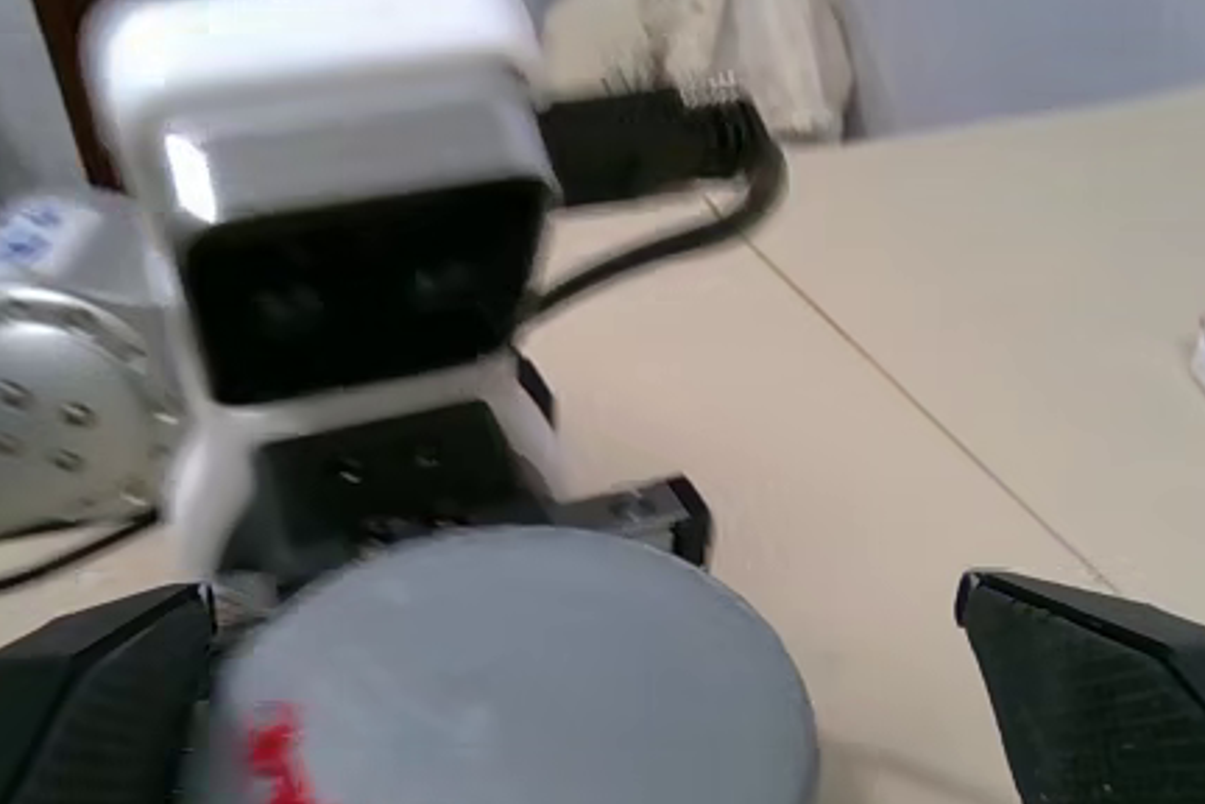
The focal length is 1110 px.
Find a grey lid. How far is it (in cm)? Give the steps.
Position in the image: (556, 727)
Opposite edges: (199, 798), (813, 798)
Size in the image = 813 − 199 = 614 px
Physical size ≈ 4.6 cm
Depth = focal length × physical size ÷ size in the image = 1110 × 4.6 ÷ 614 = 8.3 cm
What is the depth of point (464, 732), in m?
0.084
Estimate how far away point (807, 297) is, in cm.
53.3
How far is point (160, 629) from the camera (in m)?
0.086
